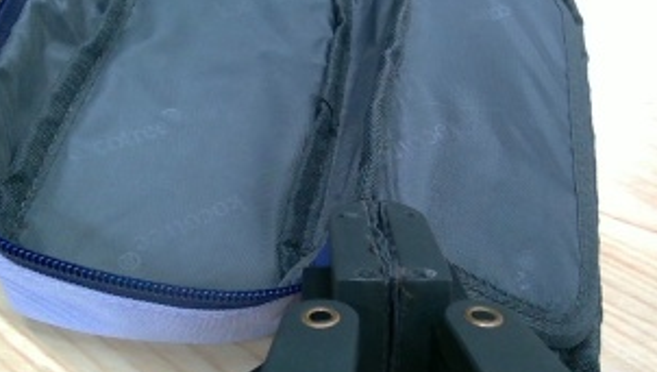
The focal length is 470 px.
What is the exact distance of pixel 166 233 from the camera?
157 mm

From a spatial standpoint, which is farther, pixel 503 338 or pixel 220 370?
pixel 220 370

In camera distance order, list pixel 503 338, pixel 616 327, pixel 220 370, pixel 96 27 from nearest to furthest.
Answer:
pixel 503 338, pixel 220 370, pixel 616 327, pixel 96 27

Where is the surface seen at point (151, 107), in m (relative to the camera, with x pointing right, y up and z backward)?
(-0.068, 0.030, -0.184)

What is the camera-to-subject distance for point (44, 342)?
0.141 m

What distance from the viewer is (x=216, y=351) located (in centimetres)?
13.7

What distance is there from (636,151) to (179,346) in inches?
8.05

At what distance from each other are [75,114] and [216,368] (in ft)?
0.364

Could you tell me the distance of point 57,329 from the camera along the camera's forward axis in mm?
143

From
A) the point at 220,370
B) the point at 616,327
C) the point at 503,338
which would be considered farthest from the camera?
the point at 616,327

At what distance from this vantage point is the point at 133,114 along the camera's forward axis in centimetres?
18.2

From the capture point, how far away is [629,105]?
224 mm

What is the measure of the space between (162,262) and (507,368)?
0.117m

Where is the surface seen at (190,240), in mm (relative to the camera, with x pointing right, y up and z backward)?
(-46, -18, -156)

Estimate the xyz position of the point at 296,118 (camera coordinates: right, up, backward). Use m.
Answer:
(-0.012, 0.026, -0.187)

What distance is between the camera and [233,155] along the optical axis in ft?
0.580

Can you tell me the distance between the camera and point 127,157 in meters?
0.171

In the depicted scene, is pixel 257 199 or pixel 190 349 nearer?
pixel 190 349

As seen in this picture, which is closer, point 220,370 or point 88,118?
point 220,370

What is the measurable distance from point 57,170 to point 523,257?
0.160 metres

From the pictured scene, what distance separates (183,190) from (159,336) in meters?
0.059

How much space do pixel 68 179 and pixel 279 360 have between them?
0.136 metres

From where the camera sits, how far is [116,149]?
6.80 inches
